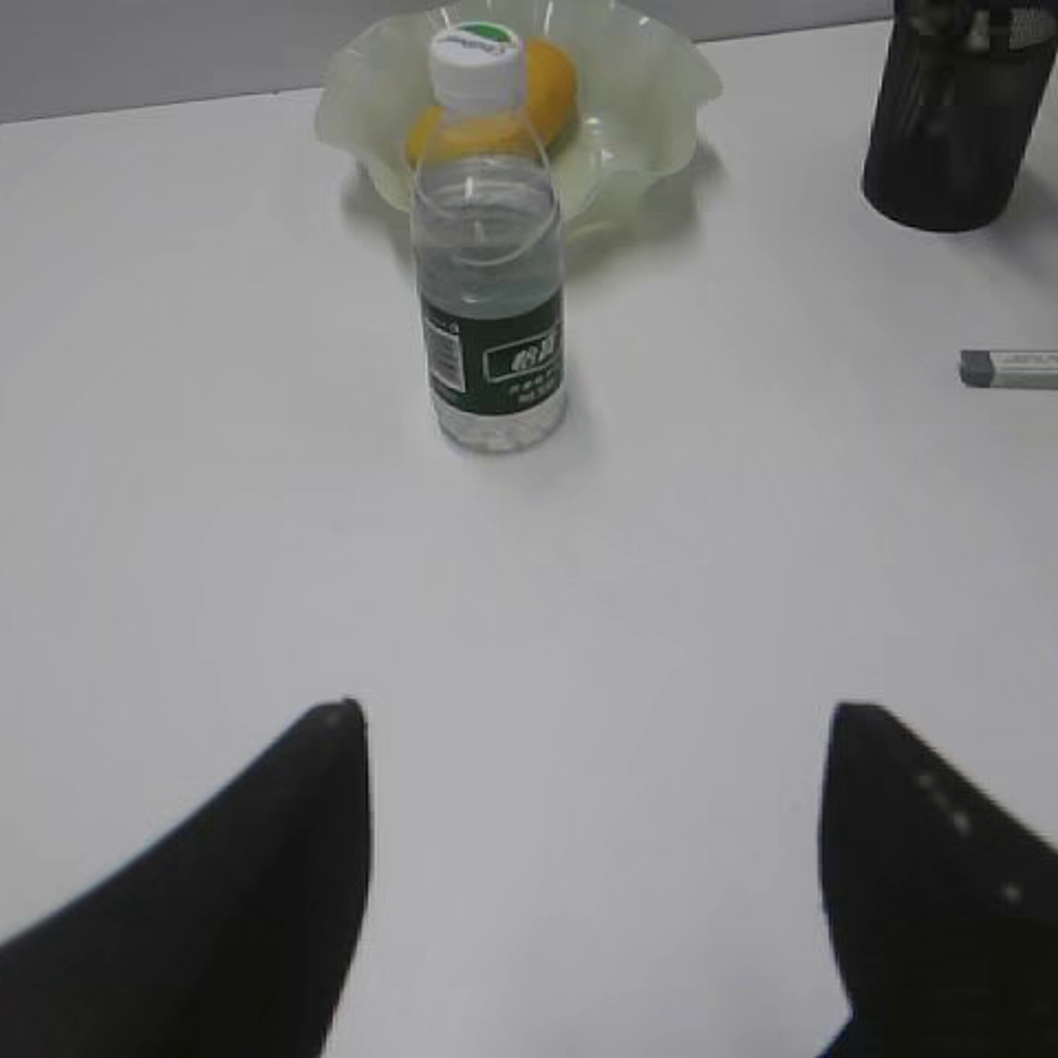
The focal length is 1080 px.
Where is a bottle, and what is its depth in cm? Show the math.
Location: (490, 265)
Edge pixels: (410, 237), (560, 234)
Apparent size = √((560 - 410)² + (237 - 234)²) = 150 px
Actual size ≈ 5.6 cm
Depth = focal length · actual size / apparent size = 1080 · 5.6 / 150 = 40.3 cm
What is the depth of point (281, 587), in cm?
42.9
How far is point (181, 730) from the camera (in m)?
0.388
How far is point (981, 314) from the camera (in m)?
0.531
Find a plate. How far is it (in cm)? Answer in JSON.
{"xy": [664, 87], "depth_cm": 59.6}
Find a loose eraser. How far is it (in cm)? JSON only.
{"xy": [1032, 369], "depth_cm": 49.1}
